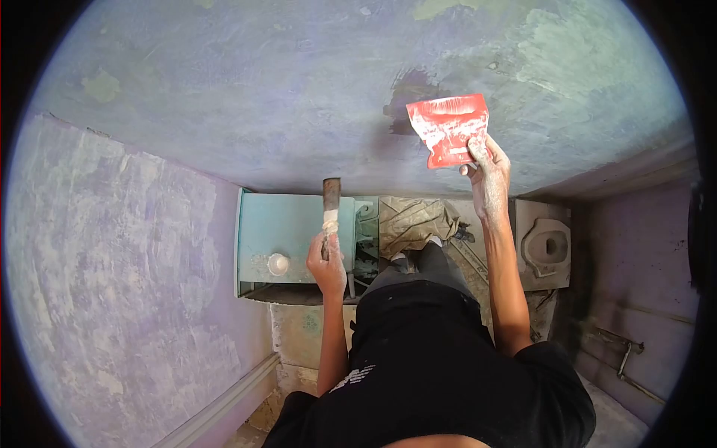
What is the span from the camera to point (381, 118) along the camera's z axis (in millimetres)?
515

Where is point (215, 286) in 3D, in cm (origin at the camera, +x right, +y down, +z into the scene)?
(-72.0, 26.1, 99.4)

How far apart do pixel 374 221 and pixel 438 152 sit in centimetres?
115.8

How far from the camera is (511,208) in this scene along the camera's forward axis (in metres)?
1.28

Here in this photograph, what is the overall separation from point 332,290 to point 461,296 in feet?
0.98

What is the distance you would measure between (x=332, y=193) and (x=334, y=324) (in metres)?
0.25

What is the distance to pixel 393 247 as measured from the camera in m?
1.43

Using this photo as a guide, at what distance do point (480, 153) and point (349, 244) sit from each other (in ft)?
2.60

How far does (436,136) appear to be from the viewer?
1.010 ft

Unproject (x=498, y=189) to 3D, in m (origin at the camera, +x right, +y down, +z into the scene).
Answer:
(0.198, -0.064, 0.271)

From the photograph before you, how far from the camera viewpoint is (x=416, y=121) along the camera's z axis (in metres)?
0.31

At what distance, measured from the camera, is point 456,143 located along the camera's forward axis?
30.2 centimetres

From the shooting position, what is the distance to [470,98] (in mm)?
273

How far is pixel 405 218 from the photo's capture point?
145.5 cm

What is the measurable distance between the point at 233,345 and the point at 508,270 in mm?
1352

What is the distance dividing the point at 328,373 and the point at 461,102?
1.824 ft

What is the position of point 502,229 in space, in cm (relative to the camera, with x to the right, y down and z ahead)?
(21.9, -0.9, 29.4)

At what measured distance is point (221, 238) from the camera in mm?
1059
